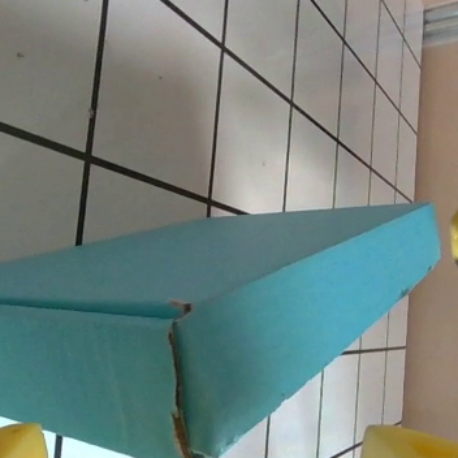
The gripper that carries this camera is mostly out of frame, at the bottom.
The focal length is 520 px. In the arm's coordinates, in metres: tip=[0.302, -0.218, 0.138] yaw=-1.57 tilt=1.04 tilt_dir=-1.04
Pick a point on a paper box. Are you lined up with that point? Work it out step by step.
Paper box: at (106, 361)
Where the gripper would land if lowered vertically: (143, 432)
Error right in the image: about -0.006 m
Error up in the image: about 0.015 m
Image right, in the arm's axes = (cos(yaw), sin(yaw)) = (cos(-1.57), sin(-1.57)) = (0.001, -1.000)
Image up, in the arm's axes = (-sin(yaw), cos(yaw)) = (1.000, 0.001)
Move = error right * image right + error up * image up = -0.006 * (0.001, -1.000) + 0.015 * (1.000, 0.001) = (0.015, 0.006) m
Target = tip + move = (0.302, -0.218) + (0.015, 0.006) = (0.317, -0.212) m
Distance to move = sqrt(0.015^2 + 0.006^2) = 0.016 m
Lined up (within 0.02 m)? 0.016 < 0.02, so yes
